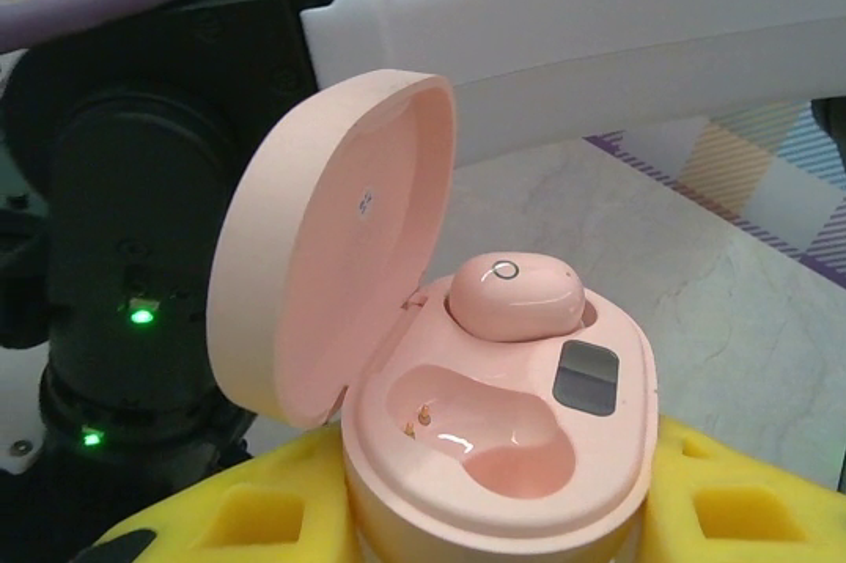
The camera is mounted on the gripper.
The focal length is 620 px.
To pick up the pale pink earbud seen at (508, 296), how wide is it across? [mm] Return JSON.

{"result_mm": 14}

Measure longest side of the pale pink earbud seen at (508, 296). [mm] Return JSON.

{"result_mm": 21}

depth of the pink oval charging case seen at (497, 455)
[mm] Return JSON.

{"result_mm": 76}

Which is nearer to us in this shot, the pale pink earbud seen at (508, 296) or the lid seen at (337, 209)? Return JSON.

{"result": "lid"}

